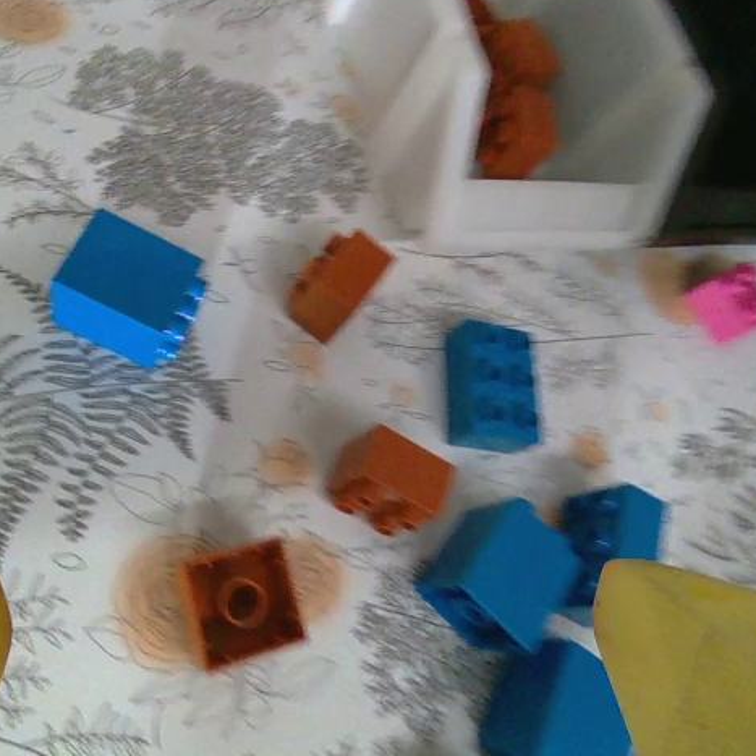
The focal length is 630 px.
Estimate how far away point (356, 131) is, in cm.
29.6
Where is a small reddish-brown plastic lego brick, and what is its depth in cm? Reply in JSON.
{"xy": [238, 590], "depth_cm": 18.7}
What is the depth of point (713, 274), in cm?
34.1
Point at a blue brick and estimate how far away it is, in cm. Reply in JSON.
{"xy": [127, 293], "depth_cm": 19.7}
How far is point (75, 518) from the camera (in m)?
0.199
